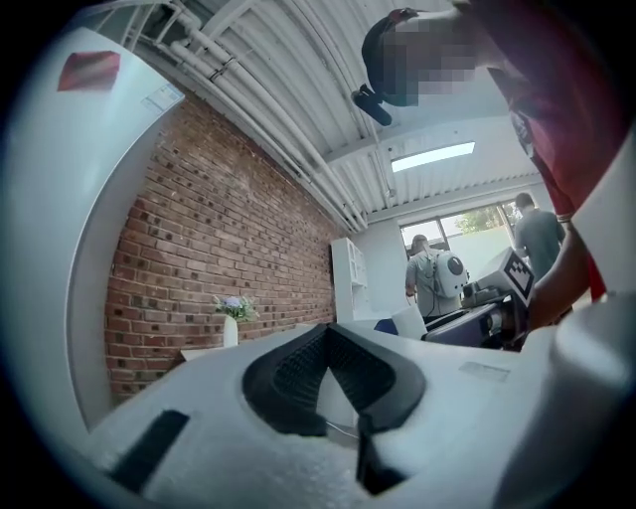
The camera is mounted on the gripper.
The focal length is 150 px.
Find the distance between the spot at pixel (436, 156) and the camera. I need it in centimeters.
I'd estimate 138.0 centimeters.
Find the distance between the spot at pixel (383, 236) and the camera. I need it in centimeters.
I'd estimate 309.3 centimeters.
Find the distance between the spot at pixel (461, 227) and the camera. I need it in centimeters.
I'd estimate 254.9 centimeters.
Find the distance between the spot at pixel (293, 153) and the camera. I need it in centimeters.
I'd estimate 143.9 centimeters.
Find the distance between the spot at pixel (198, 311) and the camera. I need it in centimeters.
I'd estimate 66.0 centimeters.
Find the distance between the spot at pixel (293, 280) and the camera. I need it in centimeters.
I'd estimate 143.7 centimeters.
